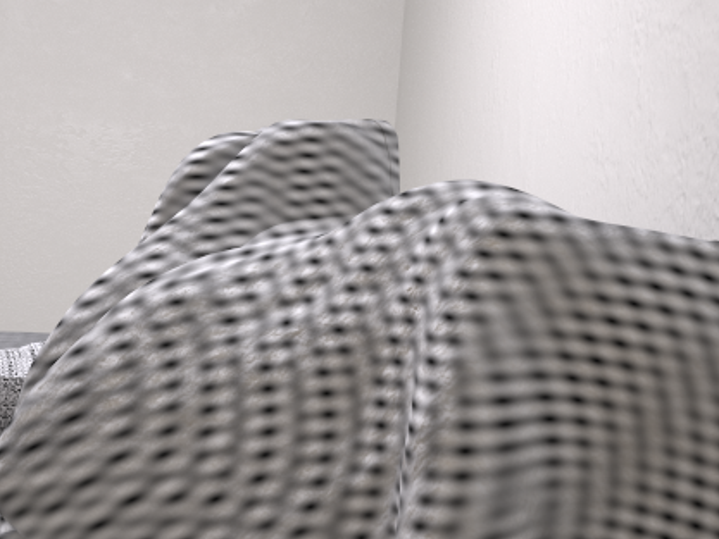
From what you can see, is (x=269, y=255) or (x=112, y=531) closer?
(x=112, y=531)

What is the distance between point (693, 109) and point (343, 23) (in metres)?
5.61

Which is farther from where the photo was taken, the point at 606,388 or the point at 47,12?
the point at 47,12

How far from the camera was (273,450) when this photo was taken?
32.3 inches

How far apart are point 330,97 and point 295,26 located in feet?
1.19

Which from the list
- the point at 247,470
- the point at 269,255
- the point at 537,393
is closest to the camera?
the point at 537,393

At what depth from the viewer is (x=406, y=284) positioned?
822mm

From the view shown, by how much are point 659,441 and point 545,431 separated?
2.4 inches

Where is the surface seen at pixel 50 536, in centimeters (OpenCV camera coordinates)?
(-17, 15, 85)

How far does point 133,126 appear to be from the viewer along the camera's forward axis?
6.97m

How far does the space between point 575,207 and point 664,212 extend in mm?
536

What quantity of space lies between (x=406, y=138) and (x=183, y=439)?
5.31 metres

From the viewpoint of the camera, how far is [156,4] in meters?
6.98

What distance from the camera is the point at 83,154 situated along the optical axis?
274 inches

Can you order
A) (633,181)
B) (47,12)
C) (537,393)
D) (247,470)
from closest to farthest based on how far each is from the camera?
(537,393)
(247,470)
(633,181)
(47,12)

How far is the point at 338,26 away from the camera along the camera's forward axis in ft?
23.0

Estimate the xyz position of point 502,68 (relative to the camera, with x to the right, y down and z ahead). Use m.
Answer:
(0.29, -0.41, 3.09)

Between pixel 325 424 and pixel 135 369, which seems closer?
pixel 325 424

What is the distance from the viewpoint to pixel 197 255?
0.99 m

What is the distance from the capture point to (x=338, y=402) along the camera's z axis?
0.82 meters

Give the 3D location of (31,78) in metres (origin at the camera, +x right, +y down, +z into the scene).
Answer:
(-1.51, -0.88, 6.96)

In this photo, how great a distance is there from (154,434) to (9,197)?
631 cm

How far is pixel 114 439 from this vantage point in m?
0.85
